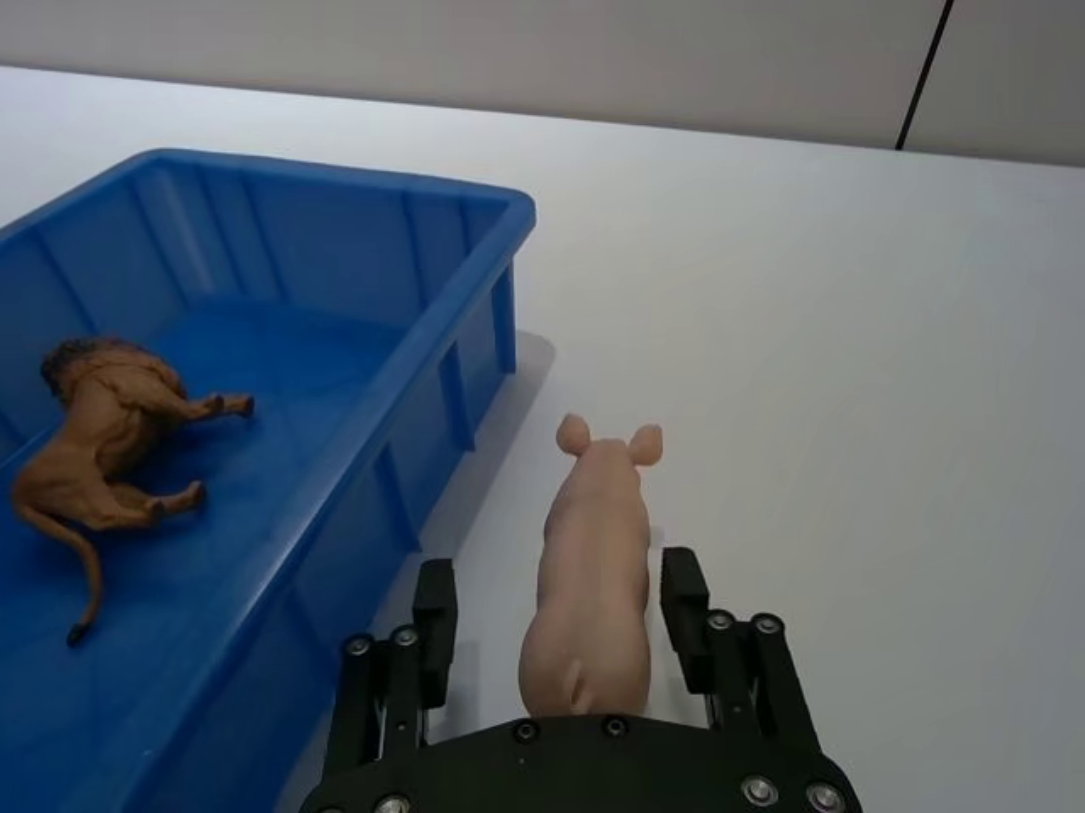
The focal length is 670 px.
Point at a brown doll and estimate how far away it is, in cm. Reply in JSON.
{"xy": [585, 659], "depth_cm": 14.7}
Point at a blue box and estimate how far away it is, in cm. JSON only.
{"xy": [333, 292], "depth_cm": 30.4}
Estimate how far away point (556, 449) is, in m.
0.254
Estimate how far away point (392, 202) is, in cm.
26.3
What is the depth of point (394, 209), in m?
0.265
